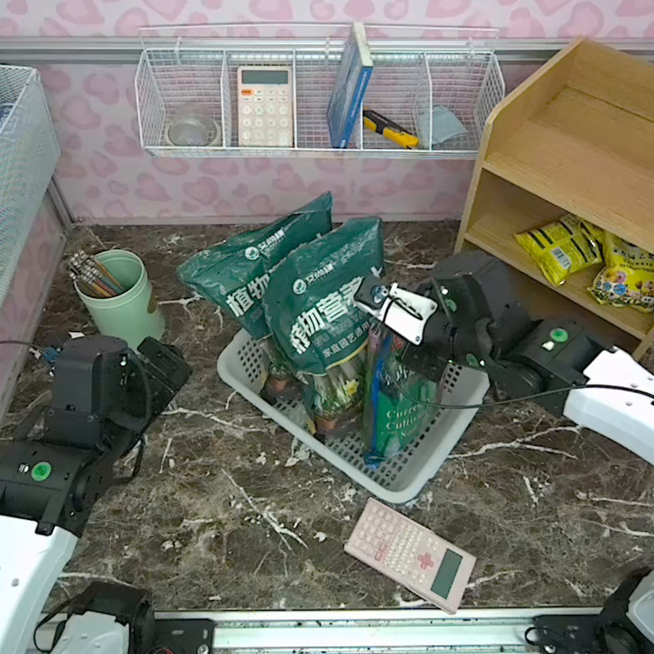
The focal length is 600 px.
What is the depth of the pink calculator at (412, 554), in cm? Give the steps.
Opposite edges: (396, 581), (428, 527)
Actual size ~ 8.0 cm
Size in pixels = sqrt((428 - 396)**2 + (581 - 527)**2) = 63 px
Distance = focal length * actual size / size in pixels = 600 * 8.0 / 63 = 76.2 cm
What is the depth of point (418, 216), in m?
1.25
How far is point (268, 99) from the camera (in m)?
0.96
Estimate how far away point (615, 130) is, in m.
0.91
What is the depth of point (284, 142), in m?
0.97
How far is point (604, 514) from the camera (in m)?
0.86
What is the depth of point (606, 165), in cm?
85.2
